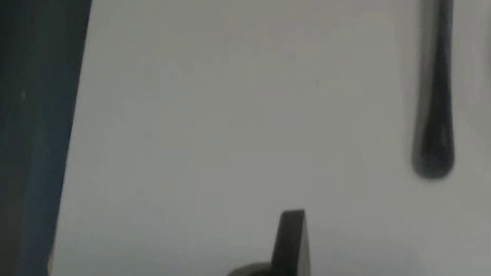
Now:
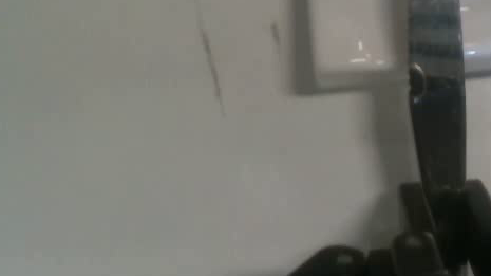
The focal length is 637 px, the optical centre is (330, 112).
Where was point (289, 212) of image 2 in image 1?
out of view
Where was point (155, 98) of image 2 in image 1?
out of view
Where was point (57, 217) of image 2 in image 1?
out of view
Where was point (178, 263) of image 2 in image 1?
out of view
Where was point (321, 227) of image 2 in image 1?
out of view
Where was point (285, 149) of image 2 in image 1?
out of view
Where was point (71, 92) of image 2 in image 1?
out of view
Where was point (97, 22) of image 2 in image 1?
out of view
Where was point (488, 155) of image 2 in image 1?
out of view
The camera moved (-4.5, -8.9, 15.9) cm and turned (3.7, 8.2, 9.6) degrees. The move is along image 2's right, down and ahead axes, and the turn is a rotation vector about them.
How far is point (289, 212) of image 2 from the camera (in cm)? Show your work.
Match in image 1: out of view, so can't triangulate
Depth: about 21.5 cm
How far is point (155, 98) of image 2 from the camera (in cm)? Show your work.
Match in image 1: out of view, so can't triangulate
Depth: about 22.0 cm
